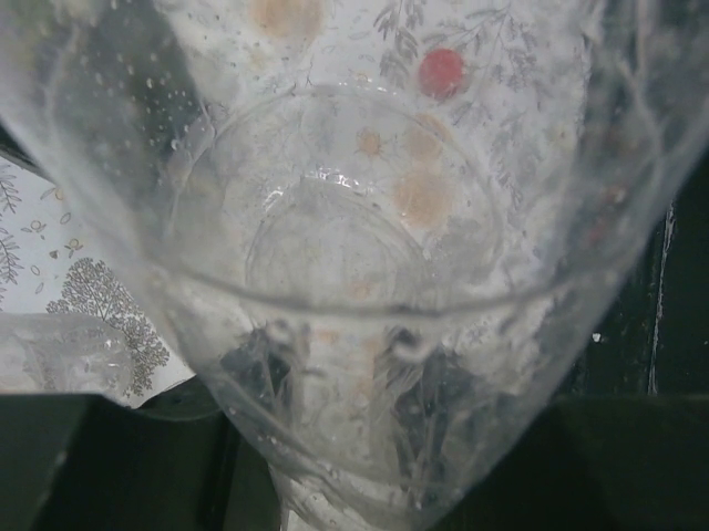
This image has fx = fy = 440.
the spot at pixel 669,389 camera range - 30cm
estimated depth of the spot at pixel 665,228 - 31cm
the spot at pixel 30,357 depth (from camera) - 18cm
